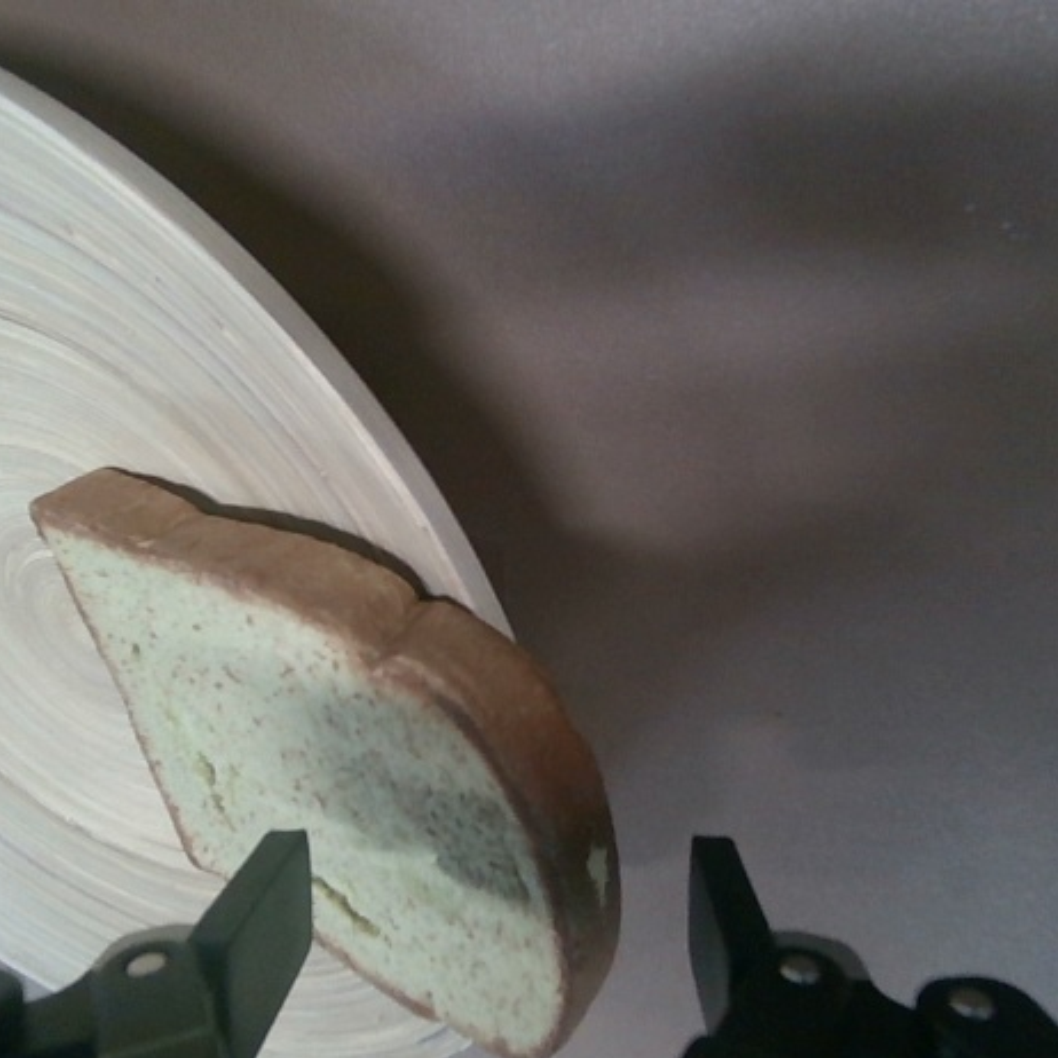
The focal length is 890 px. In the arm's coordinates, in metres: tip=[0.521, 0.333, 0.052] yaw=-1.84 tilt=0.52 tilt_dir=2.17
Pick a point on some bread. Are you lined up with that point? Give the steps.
Bread: at (321, 699)
Where the gripper would land: (506, 875)
Error right in the picture ≈ -0.035 m
Error up in the picture ≈ 0.032 m
Picture right, in the arm's axes = (cos(yaw), sin(yaw)) = (cos(-1.84), sin(-1.84)) = (-0.266, -0.964)
Picture up, in the arm's axes = (-sin(yaw), cos(yaw)) = (0.964, -0.266)
Move = error right · picture right + error up · picture up = -0.035 · (-0.266, -0.964) + 0.032 · (0.964, -0.266) = (0.040, 0.025) m
Goal = tip + move = (0.521, 0.333) + (0.040, 0.025) = (0.561, 0.358) m
Length of the move = √(0.040² + 0.025²) = 0.047 m
Lined up (within 0.02 m)? 0.047 ≥ 0.02, so no
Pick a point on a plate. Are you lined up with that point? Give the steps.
Plate: at (42, 319)
Where the gripper would land: (506, 875)
Error right in the picture ≈ -0.124 m
Error up in the picture ≈ 0.084 m
Picture right, in the arm's axes = (cos(yaw), sin(yaw)) = (cos(-1.84), sin(-1.84)) = (-0.266, -0.964)
Picture up, in the arm's axes = (-sin(yaw), cos(yaw)) = (0.964, -0.266)
Move = error right · picture right + error up · picture up = -0.124 · (-0.266, -0.964) + 0.084 · (0.964, -0.266) = (0.114, 0.097) m
Goal = tip + move = (0.521, 0.333) + (0.114, 0.097) = (0.635, 0.430) m
Length of the move = √(0.114² + 0.097²) = 0.150 m
Lined up (within 0.02 m)? 0.150 ≥ 0.02, so no
